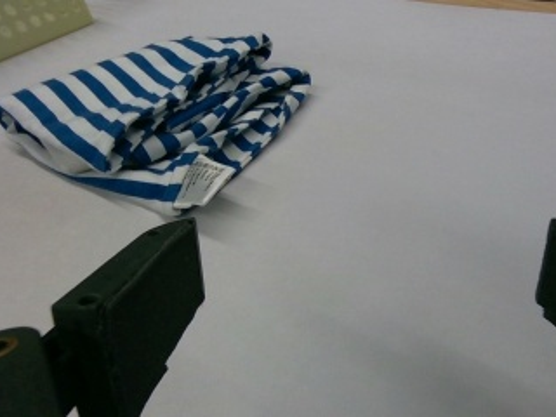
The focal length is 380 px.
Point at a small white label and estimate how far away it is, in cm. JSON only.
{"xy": [209, 174], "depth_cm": 18.6}
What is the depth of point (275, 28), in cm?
37.0
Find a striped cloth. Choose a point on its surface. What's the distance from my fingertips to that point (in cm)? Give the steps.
Where the fingertips would meet: pixel (364, 237), depth ≈ 11.2 cm
Striped cloth: pixel (155, 122), depth ≈ 22.0 cm
Ahead = object depth - fingertip depth = 22.0 - 11.2 = 10.8 cm
Right of the fingertips ≈ -11.3 cm
Down from the fingertips ≈ -5.9 cm
Total distance = sqrt(ahead^2 + right^2 + down^2) = sqrt(10.8^2 + (-11.3)^2 + (-5.9)^2) = 16.7 cm
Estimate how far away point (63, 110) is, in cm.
23.1
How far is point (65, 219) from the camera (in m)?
0.201
